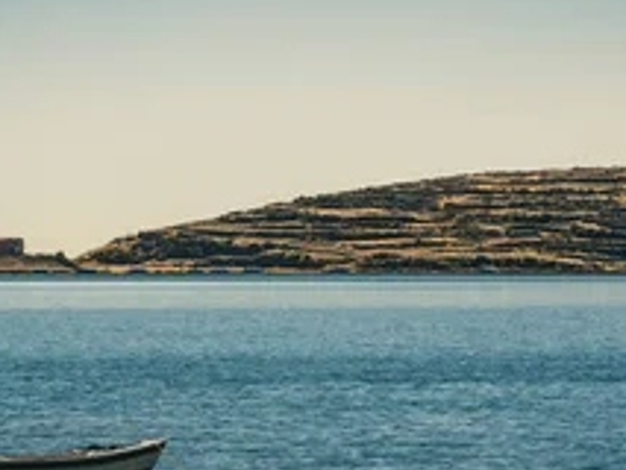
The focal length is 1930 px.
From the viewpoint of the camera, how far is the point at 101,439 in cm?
7588

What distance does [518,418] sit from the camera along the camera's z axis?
79.1 metres

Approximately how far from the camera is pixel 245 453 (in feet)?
216

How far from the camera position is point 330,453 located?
6451 centimetres

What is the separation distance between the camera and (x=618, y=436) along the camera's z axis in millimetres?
69571

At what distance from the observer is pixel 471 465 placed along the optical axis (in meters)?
59.8

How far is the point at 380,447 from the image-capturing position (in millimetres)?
66465

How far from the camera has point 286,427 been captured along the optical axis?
250 ft
